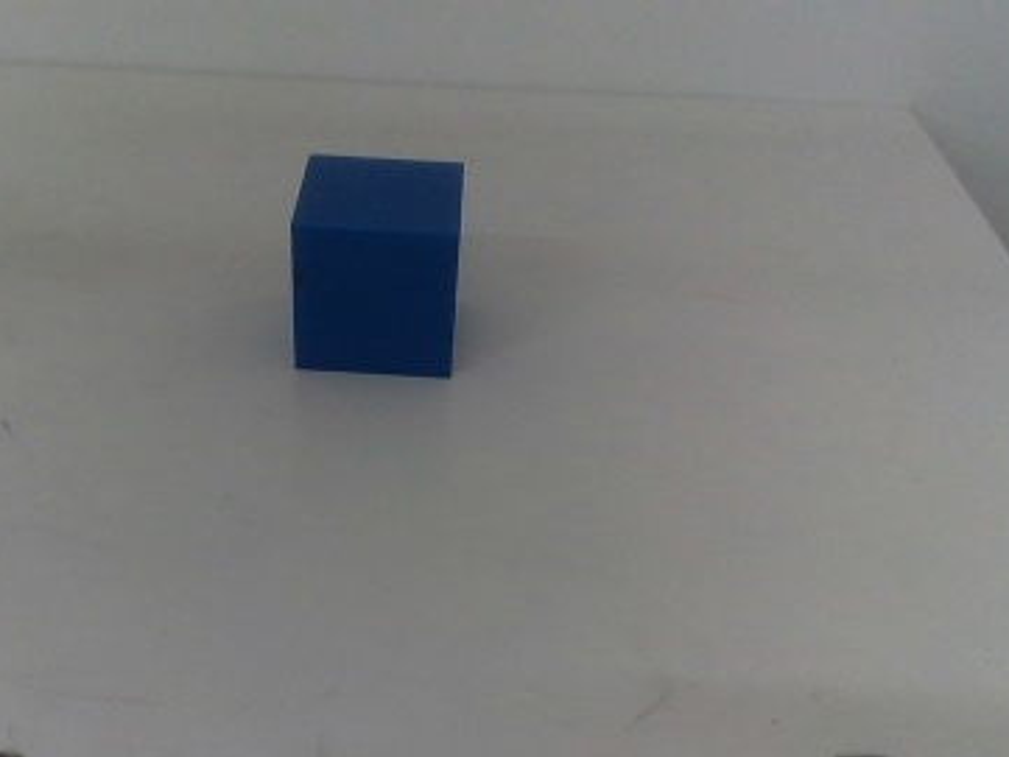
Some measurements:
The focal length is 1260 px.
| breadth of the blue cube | 5.0 centimetres |
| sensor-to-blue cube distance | 39.1 centimetres |
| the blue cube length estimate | 7.1 centimetres |
